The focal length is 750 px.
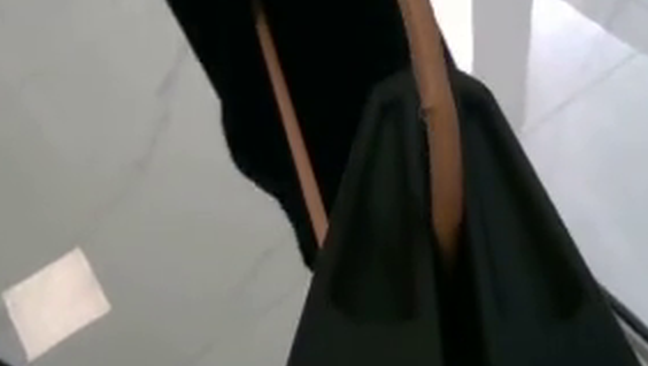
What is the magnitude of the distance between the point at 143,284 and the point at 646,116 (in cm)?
96.3

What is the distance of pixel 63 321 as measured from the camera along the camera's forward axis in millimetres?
1282

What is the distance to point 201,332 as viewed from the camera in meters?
1.240

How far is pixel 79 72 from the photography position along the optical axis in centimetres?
162.8

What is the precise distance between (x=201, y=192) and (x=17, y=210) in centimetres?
34.4

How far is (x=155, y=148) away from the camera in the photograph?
149.4 cm

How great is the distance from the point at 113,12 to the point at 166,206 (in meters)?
0.582

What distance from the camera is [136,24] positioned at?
1.696 meters

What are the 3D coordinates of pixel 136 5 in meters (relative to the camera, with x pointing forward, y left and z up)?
(1.728, 0.436, 0.418)

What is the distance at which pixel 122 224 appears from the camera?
4.537 feet

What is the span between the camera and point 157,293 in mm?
1288

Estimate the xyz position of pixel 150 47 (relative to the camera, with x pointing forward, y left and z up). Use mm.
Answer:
(1649, 382, 305)

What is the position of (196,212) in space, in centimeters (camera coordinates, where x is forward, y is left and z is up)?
(138.5, 23.0, -5.1)

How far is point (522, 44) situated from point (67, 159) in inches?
37.29

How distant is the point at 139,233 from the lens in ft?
4.486

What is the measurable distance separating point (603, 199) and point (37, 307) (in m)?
0.992

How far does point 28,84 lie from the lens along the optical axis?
1.612m
